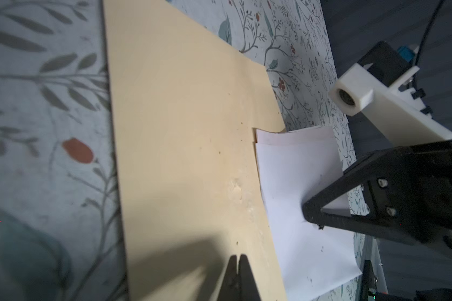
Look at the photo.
The sideways and vertical offset from the gripper's axis to the paper near (299,166) is 5.8cm right and 1.1cm up.
Counting only the direction the gripper points, the paper near (299,166) is ahead of the jaw tips by 8.2cm.
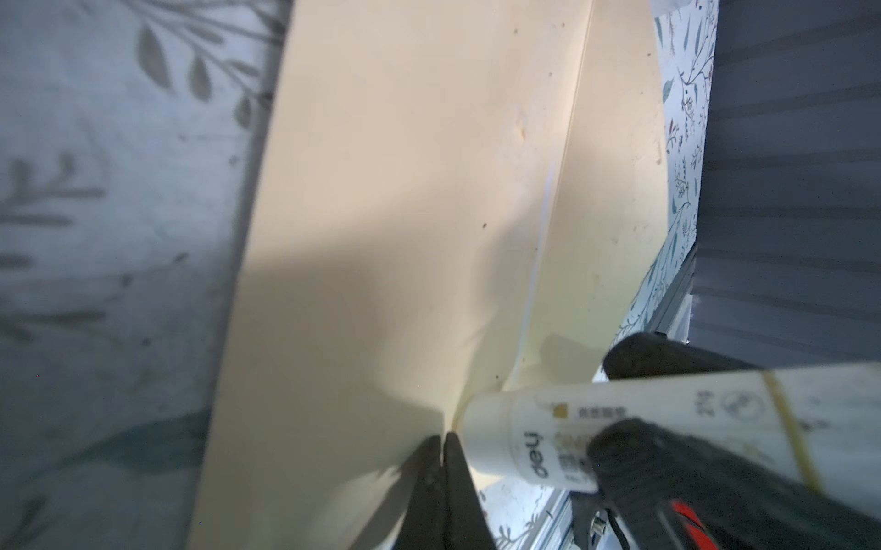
The sideways and vertical offset from the gripper's axis to the tan paper near (423,113) is 0.3cm left and 8.7cm up.
Counting only the direction the gripper points, the tan paper near (423,113) is ahead of the jaw tips by 1.9cm.
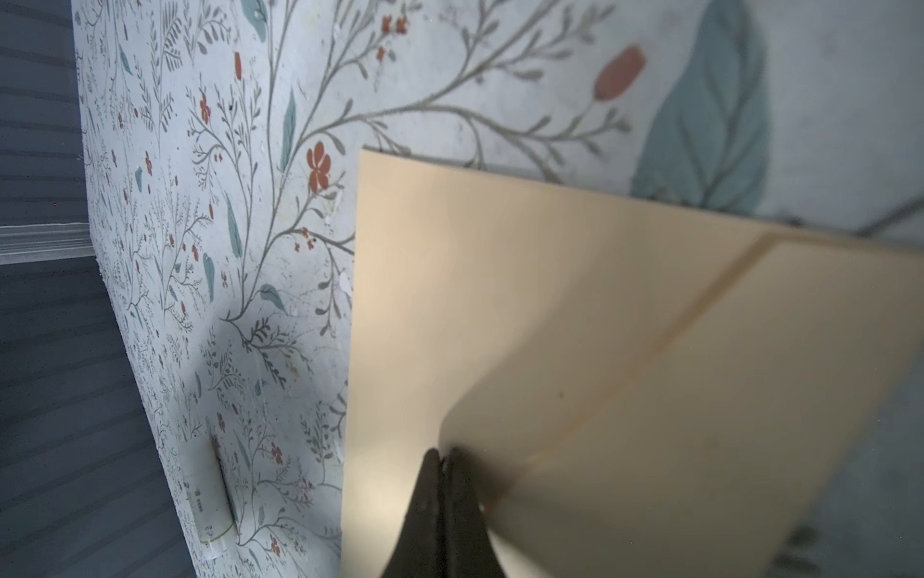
The sideways and vertical offset from the gripper's axis to the envelope is 3.8cm right and 5.1cm up.
